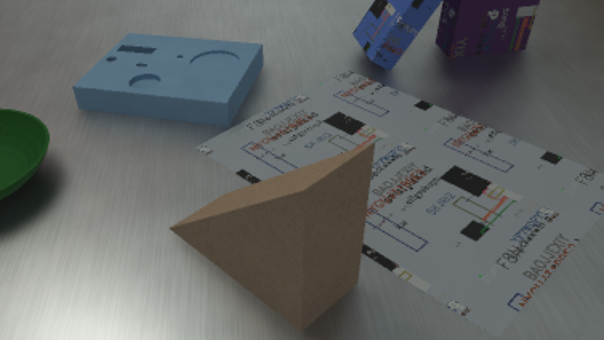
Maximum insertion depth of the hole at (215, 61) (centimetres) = 0.3
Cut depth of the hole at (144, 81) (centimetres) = 0.6
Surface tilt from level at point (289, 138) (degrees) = 0
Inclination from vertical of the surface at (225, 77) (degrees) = 86
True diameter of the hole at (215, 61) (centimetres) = 5.2
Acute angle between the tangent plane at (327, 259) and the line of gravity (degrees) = 0
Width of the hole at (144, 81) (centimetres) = 3.2
